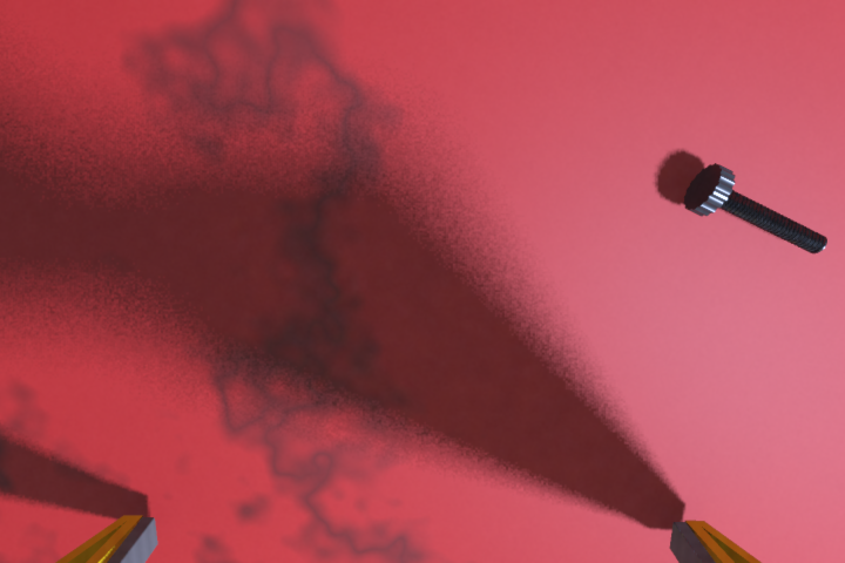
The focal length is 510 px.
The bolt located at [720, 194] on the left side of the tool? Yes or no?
No
